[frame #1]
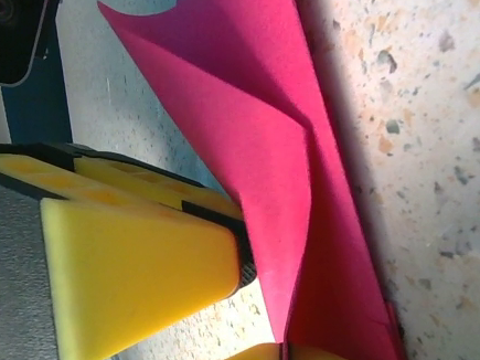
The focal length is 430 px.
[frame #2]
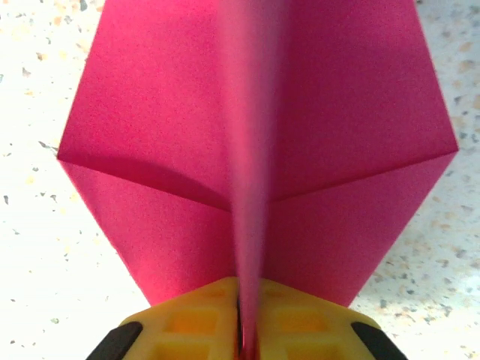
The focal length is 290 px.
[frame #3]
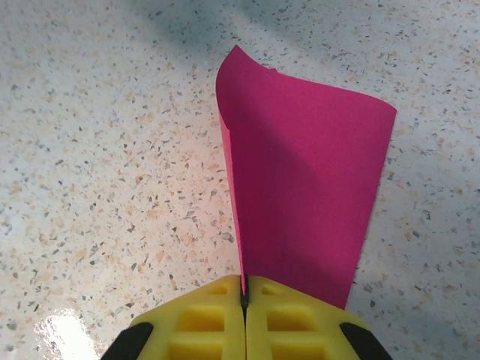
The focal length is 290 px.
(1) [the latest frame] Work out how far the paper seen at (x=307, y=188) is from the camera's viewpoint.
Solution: I'd say 5.2 in.
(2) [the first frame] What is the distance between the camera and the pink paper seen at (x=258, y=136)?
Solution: Maybe 3.7 in.
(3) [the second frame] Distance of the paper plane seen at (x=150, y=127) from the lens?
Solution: It's about 3.0 in away.
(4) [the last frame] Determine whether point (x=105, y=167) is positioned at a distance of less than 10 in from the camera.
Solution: yes
